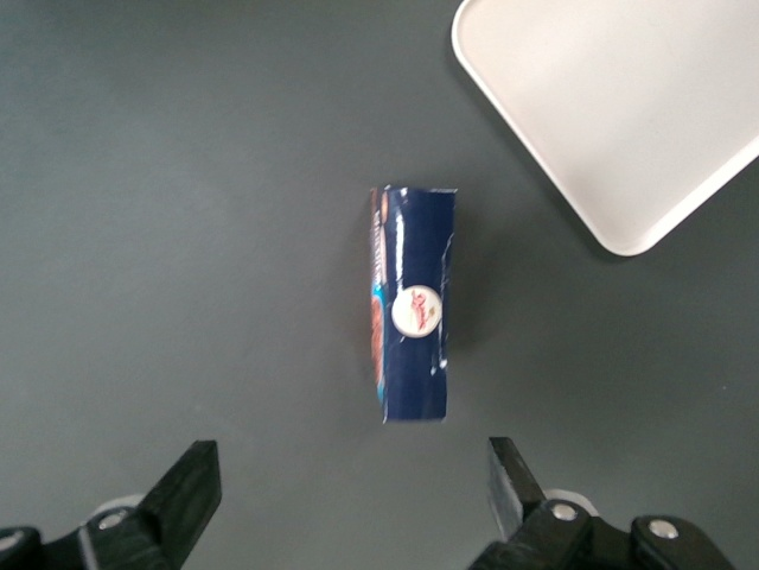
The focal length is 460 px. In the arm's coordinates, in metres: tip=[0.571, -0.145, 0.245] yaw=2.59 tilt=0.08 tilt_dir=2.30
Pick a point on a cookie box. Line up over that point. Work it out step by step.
Cookie box: pixel (413, 303)
Where the gripper would land: (347, 302)
Gap right in the image ≈ 0.040 m
Gap up in the image ≈ 0.022 m
Image right, in the arm's axes = (cos(yaw), sin(yaw)) = (cos(2.59), sin(2.59)) = (-0.852, 0.524)
Image up, in the arm's axes = (-sin(yaw), cos(yaw)) = (-0.524, -0.852)
Move = gap right × image right + gap up × image up = 0.040 × (-0.852, 0.524) + 0.022 × (-0.524, -0.852) = (-0.046, 0.002) m
Target = tip + move = (0.571, -0.145) + (-0.046, 0.002) = (0.525, -0.143) m
Distance to move = √((-0.046)² + 0.002²) = 0.046 m
Lined up before the move (within 0.02 m)? 0.046 ≥ 0.02, so no
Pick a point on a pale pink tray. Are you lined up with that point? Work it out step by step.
Pale pink tray: pixel (617, 95)
Where the gripper would land: (347, 302)
Gap right in the image ≈ 0.224 m
Gap up in the image ≈ 0.166 m
Image right, in the arm's axes = (cos(yaw), sin(yaw)) = (cos(2.59), sin(2.59)) = (-0.852, 0.524)
Image up, in the arm's axes = (-sin(yaw), cos(yaw)) = (-0.524, -0.852)
Move = gap right × image right + gap up × image up = 0.224 × (-0.852, 0.524) + 0.166 × (-0.524, -0.852) = (-0.278, -0.024) m
Target = tip + move = (0.571, -0.145) + (-0.278, -0.024) = (0.293, -0.169) m
Distance to move = √((-0.278)² + (-0.024)²) = 0.279 m
Lined up (within 0.02 m)? 0.279 ≥ 0.02, so no
